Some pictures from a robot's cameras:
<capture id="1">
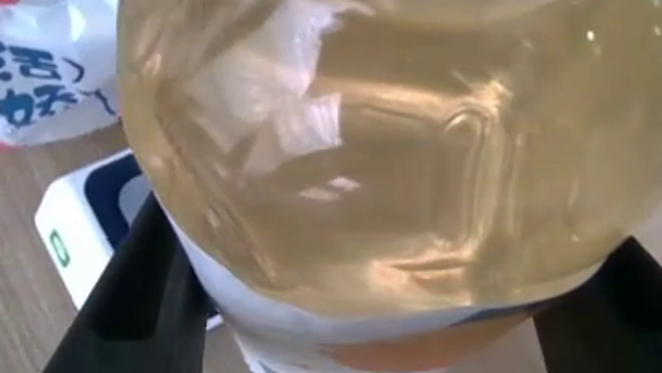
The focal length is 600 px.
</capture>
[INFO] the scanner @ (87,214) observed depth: 26 cm
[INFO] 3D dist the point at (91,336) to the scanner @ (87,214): 19 cm
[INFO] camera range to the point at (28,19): 21 cm
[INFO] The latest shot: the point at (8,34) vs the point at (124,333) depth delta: 14 cm
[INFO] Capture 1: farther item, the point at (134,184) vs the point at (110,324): the point at (134,184)
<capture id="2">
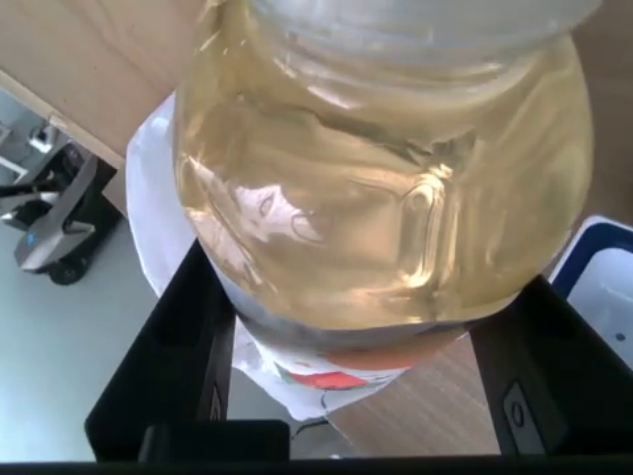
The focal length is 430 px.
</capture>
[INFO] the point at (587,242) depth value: 26 cm
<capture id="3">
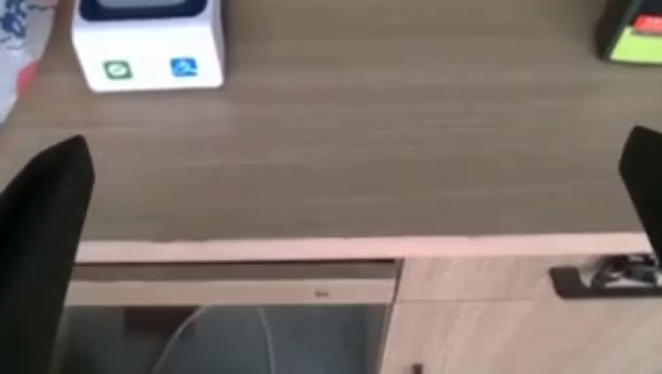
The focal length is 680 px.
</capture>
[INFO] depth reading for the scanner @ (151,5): 43 cm
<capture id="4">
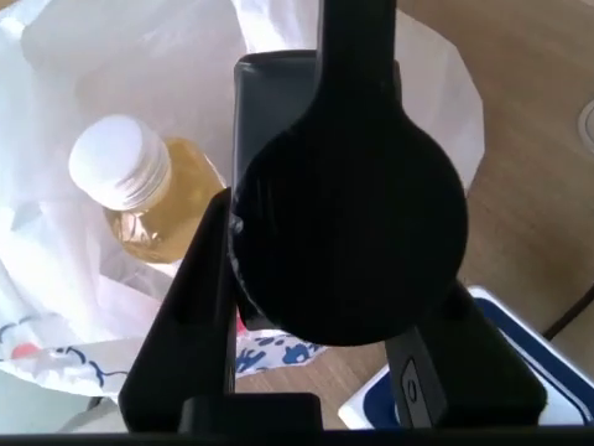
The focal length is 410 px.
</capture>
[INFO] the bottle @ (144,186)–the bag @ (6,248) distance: 13 cm
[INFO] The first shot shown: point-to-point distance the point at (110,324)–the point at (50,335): 24 cm
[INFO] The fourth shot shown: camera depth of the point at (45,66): 26 cm
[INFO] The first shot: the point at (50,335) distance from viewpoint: 29 cm
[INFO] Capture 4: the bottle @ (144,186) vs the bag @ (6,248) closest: the bottle
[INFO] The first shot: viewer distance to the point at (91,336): 8 cm
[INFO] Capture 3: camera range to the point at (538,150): 45 cm
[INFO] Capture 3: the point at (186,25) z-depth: 43 cm
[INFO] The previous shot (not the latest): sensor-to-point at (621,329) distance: 63 cm
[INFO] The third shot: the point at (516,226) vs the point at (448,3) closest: the point at (516,226)
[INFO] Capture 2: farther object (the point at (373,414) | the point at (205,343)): the point at (373,414)
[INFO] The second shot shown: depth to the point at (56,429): 143 cm
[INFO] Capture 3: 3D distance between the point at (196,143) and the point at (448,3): 22 cm
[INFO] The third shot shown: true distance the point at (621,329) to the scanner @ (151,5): 50 cm
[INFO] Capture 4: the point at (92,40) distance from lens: 27 cm
